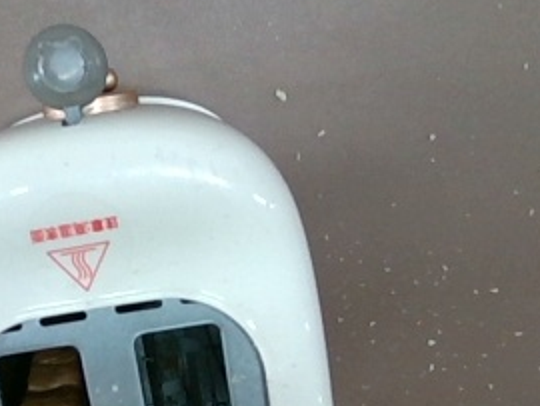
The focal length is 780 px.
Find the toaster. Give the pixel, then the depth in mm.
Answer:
[111, 229], 209 mm

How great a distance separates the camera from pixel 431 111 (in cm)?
39.0

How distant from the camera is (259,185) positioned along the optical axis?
0.720 feet

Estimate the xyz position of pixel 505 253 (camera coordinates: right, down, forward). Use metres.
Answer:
(0.117, 0.026, 0.407)

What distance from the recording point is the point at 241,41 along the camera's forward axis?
14.59 inches

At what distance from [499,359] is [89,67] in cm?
28.4

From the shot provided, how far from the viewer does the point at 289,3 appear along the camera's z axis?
0.37m

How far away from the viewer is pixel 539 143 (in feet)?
1.32

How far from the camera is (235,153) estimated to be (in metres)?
0.22

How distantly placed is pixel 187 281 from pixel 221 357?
3.6cm

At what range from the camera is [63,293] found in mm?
210

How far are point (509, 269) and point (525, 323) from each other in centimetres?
3.1

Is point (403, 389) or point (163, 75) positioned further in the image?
point (403, 389)

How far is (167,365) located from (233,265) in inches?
2.01

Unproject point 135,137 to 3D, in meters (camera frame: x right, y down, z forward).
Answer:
(-0.038, -0.018, 0.215)

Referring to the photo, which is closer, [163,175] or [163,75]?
[163,175]

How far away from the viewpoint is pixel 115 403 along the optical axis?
0.22 meters

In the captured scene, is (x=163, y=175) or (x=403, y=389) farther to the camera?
(x=403, y=389)
